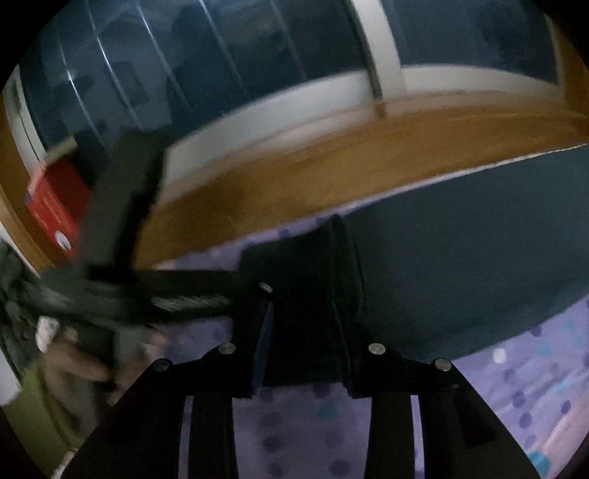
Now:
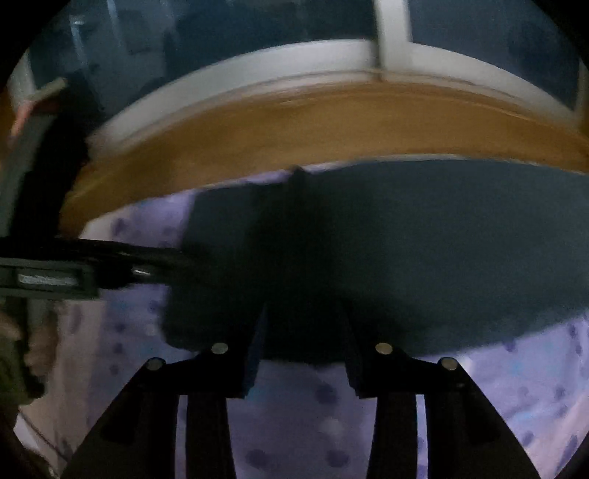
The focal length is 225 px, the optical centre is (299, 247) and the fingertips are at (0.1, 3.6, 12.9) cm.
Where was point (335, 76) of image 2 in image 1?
[339, 117]
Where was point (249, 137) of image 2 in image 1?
[272, 191]
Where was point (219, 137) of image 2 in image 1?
[246, 193]
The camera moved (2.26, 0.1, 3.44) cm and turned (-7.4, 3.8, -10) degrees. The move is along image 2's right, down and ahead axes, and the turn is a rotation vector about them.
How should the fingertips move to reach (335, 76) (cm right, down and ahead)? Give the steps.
Match in image 1: (339, 117)
Lens distortion: too large to triangulate
Depth by eye ~ 21.7 cm
Right of the camera ~ 4.4 cm
Down from the camera ~ -21.1 cm
From the fingertips = (right, down, depth) - fingertips = (4.4, -21.1, 21.7) - (0.1, 3.6, 12.9) = (4.3, -24.7, 8.8) cm
Would closing now pinch that exact spot? no
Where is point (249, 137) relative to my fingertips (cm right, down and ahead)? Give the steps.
Match in image 1: (272, 191)
Lens distortion: too large to triangulate
Depth by eye ~ 16.3 cm
Right of the camera ~ -4.0 cm
Down from the camera ~ -8.9 cm
From the fingertips = (right, down, depth) - fingertips = (-4.0, -8.9, 16.3) - (0.1, 3.6, 12.9) = (-4.1, -12.5, 3.4) cm
Would closing now pinch that exact spot? no
